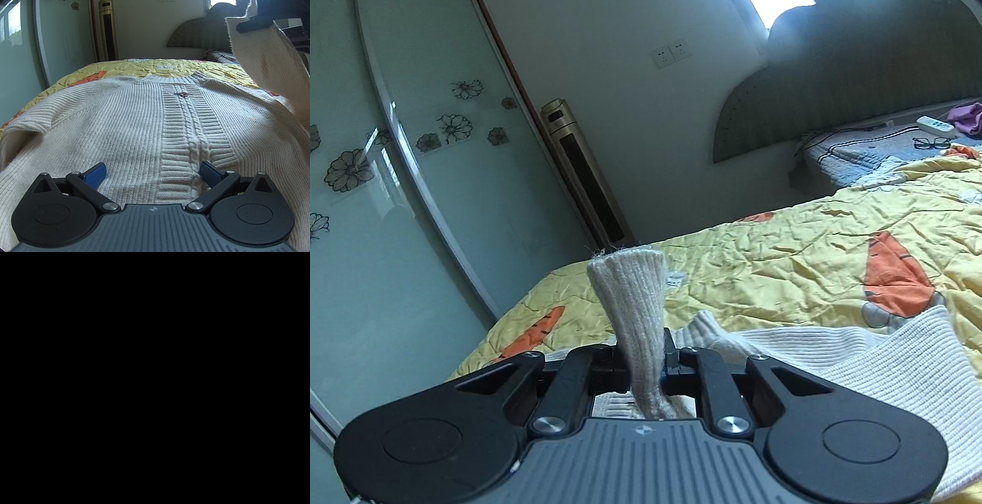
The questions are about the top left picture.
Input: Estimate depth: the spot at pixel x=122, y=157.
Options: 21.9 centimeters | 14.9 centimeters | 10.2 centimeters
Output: 14.9 centimeters
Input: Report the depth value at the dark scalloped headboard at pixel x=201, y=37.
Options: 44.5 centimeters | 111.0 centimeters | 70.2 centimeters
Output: 111.0 centimeters
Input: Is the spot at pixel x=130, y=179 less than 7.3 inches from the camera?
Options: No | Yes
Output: Yes
